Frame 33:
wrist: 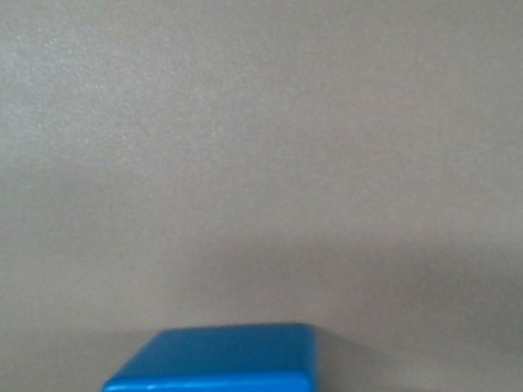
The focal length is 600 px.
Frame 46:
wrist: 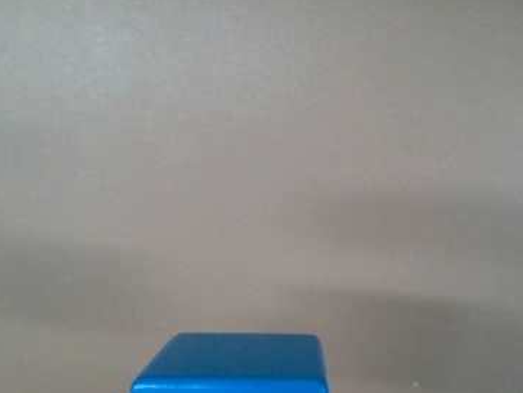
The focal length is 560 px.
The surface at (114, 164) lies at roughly 34 centimetres from the camera.
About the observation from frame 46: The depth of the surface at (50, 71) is 34 centimetres.
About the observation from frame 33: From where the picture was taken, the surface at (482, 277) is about 18 centimetres away.
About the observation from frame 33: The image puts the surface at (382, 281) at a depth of 18 centimetres.
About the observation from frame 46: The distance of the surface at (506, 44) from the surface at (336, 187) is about 12 centimetres.
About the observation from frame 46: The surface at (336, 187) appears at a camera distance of 33 centimetres.
